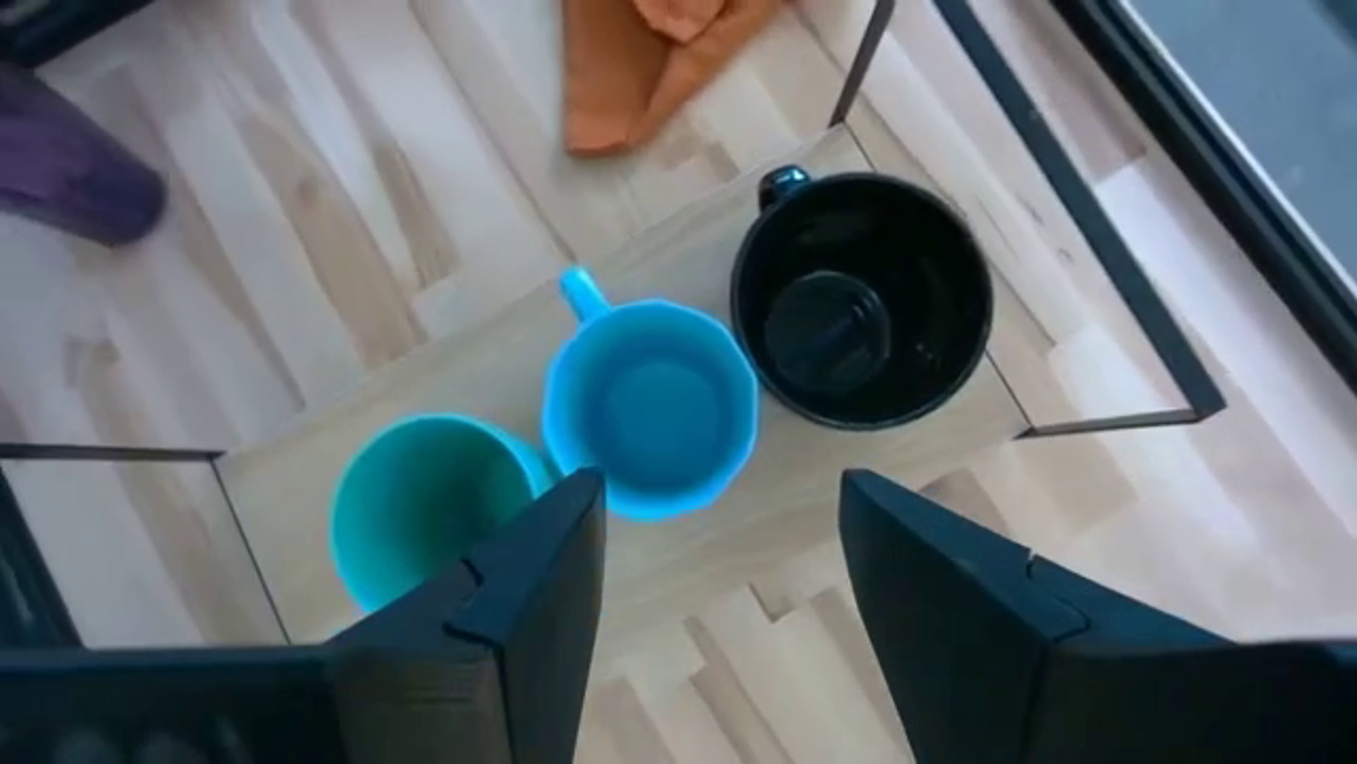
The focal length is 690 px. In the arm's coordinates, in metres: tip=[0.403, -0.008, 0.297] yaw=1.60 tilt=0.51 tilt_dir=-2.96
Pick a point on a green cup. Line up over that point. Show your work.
Green cup: pixel (446, 476)
Going straight down, the gripper lands at: (741, 489)
Gap right in the picture ≈ -0.130 m
Gap up in the picture ≈ 0.006 m
Picture right, in the arm's axes = (cos(yaw), sin(yaw)) = (cos(1.60), sin(1.60)) = (-0.029, 1.000)
Picture up, in the arm's axes = (-sin(yaw), cos(yaw)) = (-1.000, -0.029)
Move = gap right · picture right + gap up · picture up = -0.130 · (-0.029, 1.000) + 0.006 · (-1.000, -0.029) = (-0.002, -0.130) m
Target = tip + move = (0.403, -0.008) + (-0.002, -0.130) = (0.401, -0.138) m
Distance to move = √((-0.002)² + (-0.130)²) = 0.130 m
Lined up already (within 0.02 m)? 0.130 ≥ 0.02, so no
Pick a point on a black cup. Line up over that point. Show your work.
Black cup: pixel (859, 283)
Going straight down, the gripper lands at: (741, 489)
Gap right in the picture ≈ 0.065 m
Gap up in the picture ≈ 0.109 m
Picture right, in the arm's axes = (cos(yaw), sin(yaw)) = (cos(1.60), sin(1.60)) = (-0.029, 1.000)
Picture up, in the arm's axes = (-sin(yaw), cos(yaw)) = (-1.000, -0.029)
Move = gap right · picture right + gap up · picture up = 0.065 · (-0.029, 1.000) + 0.109 · (-1.000, -0.029) = (-0.111, 0.062) m
Target = tip + move = (0.403, -0.008) + (-0.111, 0.062) = (0.292, 0.054) m
Distance to move = √((-0.111)² + 0.062²) = 0.127 m
Lined up already (within 0.02 m)? 0.127 ≥ 0.02, so no
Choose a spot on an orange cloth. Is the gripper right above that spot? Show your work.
Orange cloth: pixel (647, 45)
Going straight down, the gripper lands at: (741, 489)
Gap right in the picture ≈ -0.056 m
Gap up in the picture ≈ 0.283 m
Picture right, in the arm's axes = (cos(yaw), sin(yaw)) = (cos(1.60), sin(1.60)) = (-0.029, 1.000)
Picture up, in the arm's axes = (-sin(yaw), cos(yaw)) = (-1.000, -0.029)
Move = gap right · picture right + gap up · picture up = -0.056 · (-0.029, 1.000) + 0.283 · (-1.000, -0.029) = (-0.281, -0.064) m
Target = tip + move = (0.403, -0.008) + (-0.281, -0.064) = (0.122, -0.072) m
Distance to move = √((-0.281)² + (-0.064)²) = 0.288 m
Lined up (within 0.02 m)? 0.288 ≥ 0.02, so no
